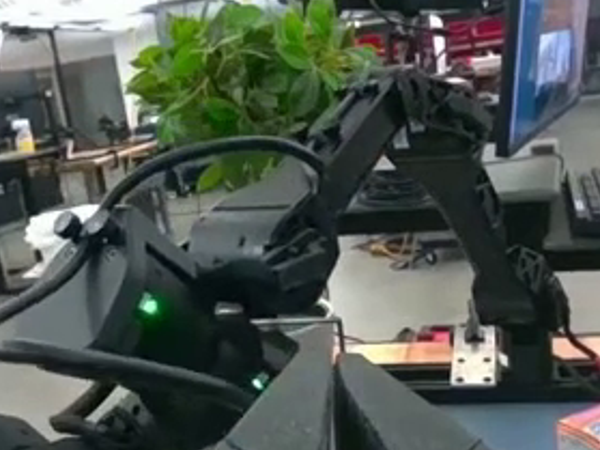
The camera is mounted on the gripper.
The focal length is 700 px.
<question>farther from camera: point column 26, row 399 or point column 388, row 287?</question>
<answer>point column 388, row 287</answer>
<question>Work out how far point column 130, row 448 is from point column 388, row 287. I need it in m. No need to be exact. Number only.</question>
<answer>3.3</answer>
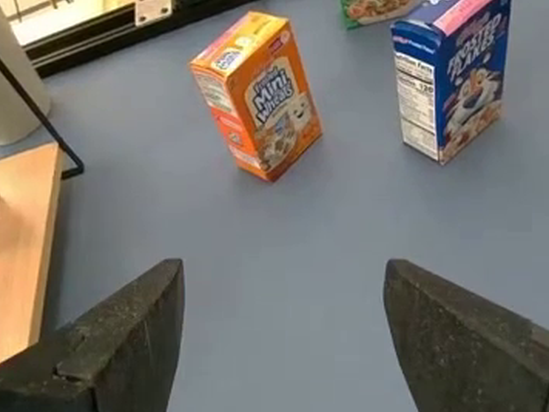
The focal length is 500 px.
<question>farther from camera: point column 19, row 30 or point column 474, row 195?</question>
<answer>point column 19, row 30</answer>
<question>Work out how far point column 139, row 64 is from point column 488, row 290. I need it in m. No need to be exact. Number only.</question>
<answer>0.5</answer>
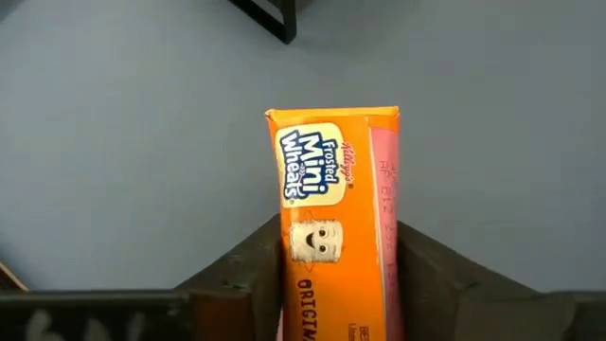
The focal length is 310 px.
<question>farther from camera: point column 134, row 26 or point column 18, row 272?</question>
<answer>point column 134, row 26</answer>
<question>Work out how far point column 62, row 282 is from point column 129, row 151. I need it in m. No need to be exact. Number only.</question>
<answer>0.1</answer>
